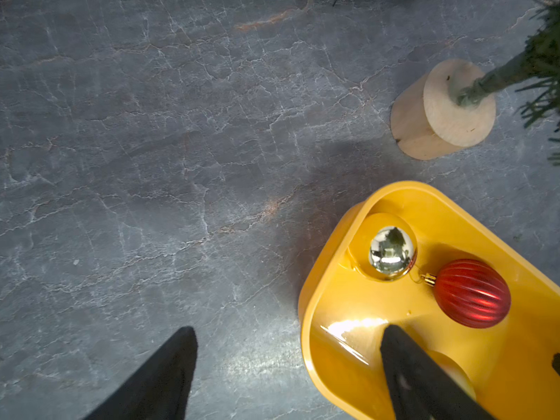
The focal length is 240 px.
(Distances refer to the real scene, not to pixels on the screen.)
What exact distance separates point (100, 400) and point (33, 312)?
88 mm

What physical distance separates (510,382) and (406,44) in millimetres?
335

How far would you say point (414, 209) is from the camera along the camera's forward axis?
19.9 centimetres

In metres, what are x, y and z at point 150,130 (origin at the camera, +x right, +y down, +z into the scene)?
(-0.117, -0.068, 0.214)

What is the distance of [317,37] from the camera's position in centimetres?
24.1

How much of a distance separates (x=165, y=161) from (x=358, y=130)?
192 mm

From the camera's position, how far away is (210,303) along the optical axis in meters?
0.217

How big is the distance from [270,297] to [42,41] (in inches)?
11.36

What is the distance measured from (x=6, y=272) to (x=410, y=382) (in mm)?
289

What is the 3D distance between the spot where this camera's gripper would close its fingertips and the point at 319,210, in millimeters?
153

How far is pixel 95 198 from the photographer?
20.6cm

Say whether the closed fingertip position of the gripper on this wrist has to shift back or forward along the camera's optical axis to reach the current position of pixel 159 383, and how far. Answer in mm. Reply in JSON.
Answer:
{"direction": "back", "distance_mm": 22}

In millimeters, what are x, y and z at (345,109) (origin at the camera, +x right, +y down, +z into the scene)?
(69, -98, 243)

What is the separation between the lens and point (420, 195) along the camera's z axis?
0.179m

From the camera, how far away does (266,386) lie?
8.72 inches

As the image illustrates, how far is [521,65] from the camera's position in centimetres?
14.4

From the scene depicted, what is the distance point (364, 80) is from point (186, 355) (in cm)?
27.0

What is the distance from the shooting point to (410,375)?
69 mm

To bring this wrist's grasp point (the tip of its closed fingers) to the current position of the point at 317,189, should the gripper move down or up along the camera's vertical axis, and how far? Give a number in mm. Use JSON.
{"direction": "up", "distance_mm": 69}

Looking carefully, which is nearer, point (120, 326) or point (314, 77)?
point (120, 326)

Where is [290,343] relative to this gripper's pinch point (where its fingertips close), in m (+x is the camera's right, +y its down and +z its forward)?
(0.008, 0.070, 0.130)

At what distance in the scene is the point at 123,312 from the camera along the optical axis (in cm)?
20.7

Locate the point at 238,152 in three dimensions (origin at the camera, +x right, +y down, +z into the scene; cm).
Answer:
(-4.0, -5.1, 22.5)
